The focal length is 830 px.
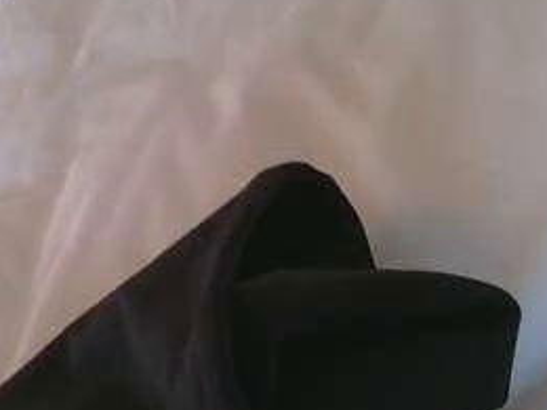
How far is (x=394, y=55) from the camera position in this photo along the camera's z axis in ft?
1.063

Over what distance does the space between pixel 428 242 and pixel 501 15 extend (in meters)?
0.093

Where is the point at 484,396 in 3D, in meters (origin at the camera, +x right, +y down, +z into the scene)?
(0.052, 0.048, 0.207)

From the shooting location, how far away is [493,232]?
24.8 centimetres

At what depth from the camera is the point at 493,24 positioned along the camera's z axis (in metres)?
0.301

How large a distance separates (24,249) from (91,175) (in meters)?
0.051

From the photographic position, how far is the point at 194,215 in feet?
1.104

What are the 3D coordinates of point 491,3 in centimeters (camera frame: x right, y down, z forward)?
(7.6, -7.1, 30.9)

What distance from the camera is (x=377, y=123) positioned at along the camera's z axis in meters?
0.308

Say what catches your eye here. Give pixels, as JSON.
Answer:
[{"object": "black cloth", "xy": [242, 356]}]

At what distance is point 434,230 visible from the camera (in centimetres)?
26.2

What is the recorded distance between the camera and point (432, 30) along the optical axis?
1.048ft

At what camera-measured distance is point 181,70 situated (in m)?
0.417
